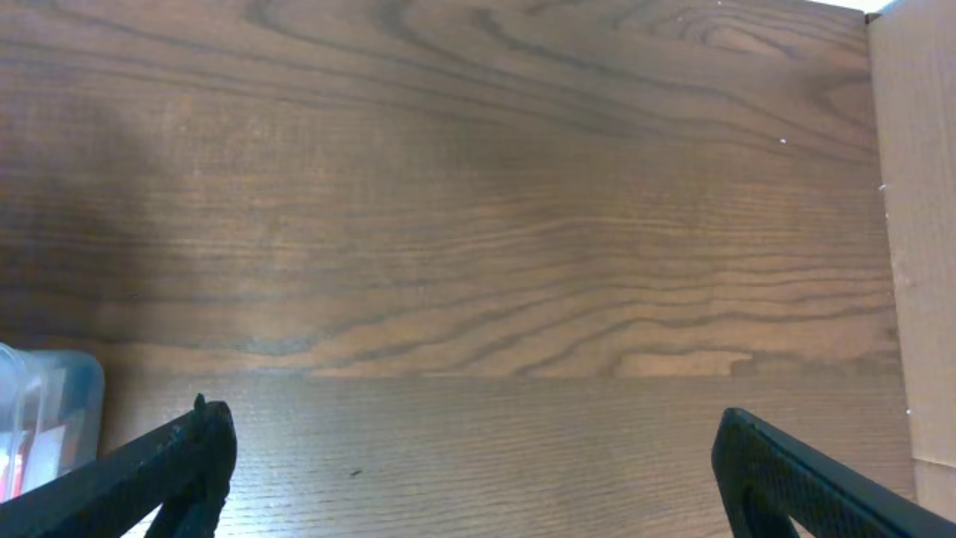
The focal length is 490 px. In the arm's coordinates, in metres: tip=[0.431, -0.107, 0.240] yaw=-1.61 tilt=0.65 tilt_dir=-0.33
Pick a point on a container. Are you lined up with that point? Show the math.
Container: at (51, 380)
Going straight down, the gripper lands at: (398, 383)
Offset right in the picture ≈ -0.179 m
Offset up in the picture ≈ 0.004 m
Picture right, in the arm's axes = (cos(yaw), sin(yaw)) = (cos(-1.61), sin(-1.61)) = (-0.039, -0.999)
Picture up, in the arm's axes = (-sin(yaw), cos(yaw)) = (0.999, -0.039)
Move = offset right × picture right + offset up × picture up = -0.179 × (-0.039, -0.999) + 0.004 × (0.999, -0.039) = (0.011, 0.179) m
New position = tip + move = (0.431, -0.107) + (0.011, 0.179) = (0.442, 0.072) m
Distance to move = √(0.011² + 0.179²) = 0.179 m
Lined up (within 0.02 m)? 0.179 ≥ 0.02, so no
